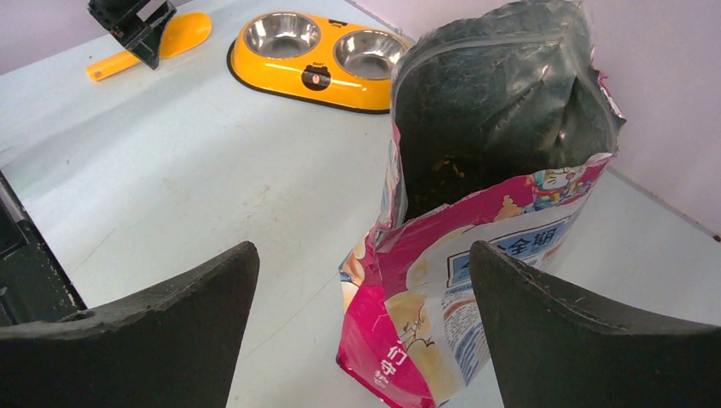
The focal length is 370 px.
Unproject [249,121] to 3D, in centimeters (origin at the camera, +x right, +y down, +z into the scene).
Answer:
(-19.2, -13.9, 61.5)

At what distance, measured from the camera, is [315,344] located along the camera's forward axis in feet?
1.438

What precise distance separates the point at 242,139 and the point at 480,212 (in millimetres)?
485

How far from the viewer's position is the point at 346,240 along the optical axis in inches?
20.16

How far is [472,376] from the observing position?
33.8 centimetres

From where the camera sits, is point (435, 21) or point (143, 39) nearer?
point (143, 39)

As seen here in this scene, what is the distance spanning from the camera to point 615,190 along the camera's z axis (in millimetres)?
586

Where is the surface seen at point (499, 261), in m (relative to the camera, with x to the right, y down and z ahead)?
(0.043, 0.018, 0.117)

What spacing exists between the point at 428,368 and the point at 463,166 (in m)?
0.241

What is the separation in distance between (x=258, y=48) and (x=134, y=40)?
202 mm

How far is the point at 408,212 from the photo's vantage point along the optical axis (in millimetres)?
417

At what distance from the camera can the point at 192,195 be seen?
1.750 feet

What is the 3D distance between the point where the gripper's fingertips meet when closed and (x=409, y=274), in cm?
7.2

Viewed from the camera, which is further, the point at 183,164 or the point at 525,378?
the point at 183,164

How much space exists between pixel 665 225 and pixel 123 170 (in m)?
0.832

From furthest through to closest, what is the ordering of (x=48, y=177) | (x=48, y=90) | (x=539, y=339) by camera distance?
(x=48, y=90) → (x=48, y=177) → (x=539, y=339)

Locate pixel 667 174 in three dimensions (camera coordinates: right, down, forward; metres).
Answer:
(0.479, -0.047, 0.570)

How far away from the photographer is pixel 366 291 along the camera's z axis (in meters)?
0.326

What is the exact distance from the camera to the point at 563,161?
0.334m

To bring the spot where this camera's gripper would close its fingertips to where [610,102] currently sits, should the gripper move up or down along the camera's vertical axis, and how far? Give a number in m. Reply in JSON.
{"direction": "up", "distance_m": 0.078}

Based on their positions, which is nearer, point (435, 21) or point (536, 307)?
point (536, 307)

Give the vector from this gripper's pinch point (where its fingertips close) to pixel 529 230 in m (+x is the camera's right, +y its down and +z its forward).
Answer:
(0.102, -0.002, 0.074)

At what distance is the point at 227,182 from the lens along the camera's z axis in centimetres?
55.0

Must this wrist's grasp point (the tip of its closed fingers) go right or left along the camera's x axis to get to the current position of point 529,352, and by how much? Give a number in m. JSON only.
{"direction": "right", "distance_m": 0.044}

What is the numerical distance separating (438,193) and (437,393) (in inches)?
8.31

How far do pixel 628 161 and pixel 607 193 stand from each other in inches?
2.95

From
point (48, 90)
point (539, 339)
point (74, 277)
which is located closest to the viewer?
point (539, 339)
